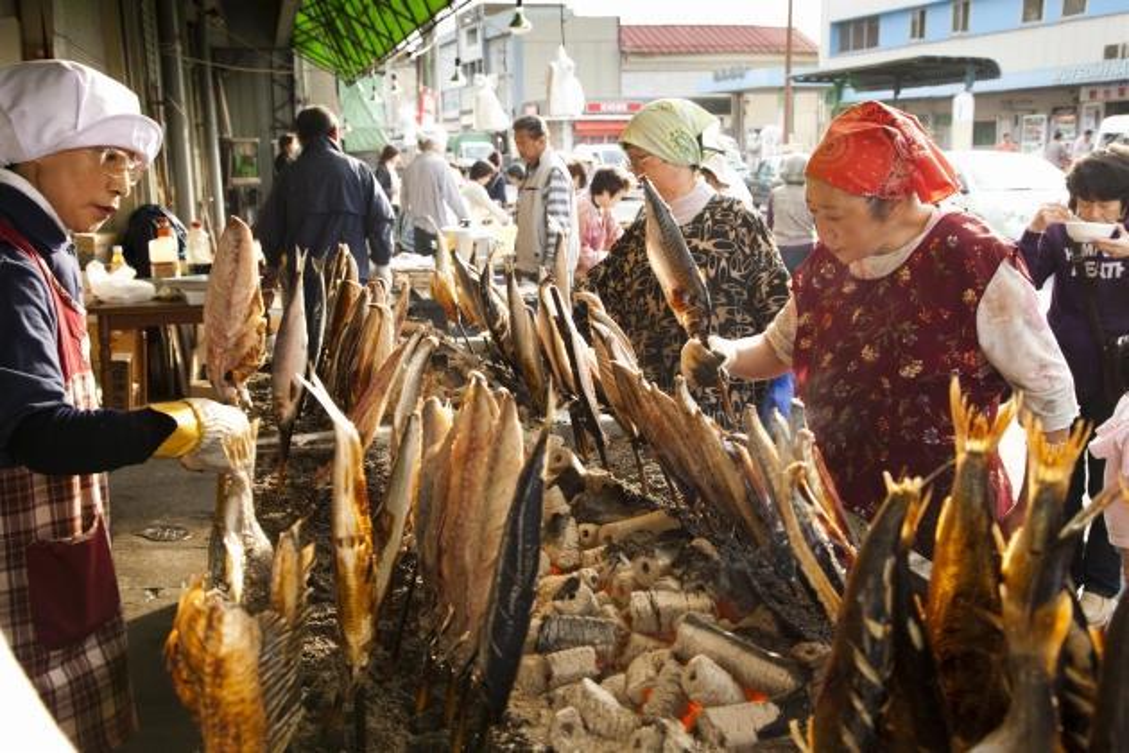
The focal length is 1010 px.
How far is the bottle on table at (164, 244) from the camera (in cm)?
579.7
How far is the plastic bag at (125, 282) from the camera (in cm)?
492.6
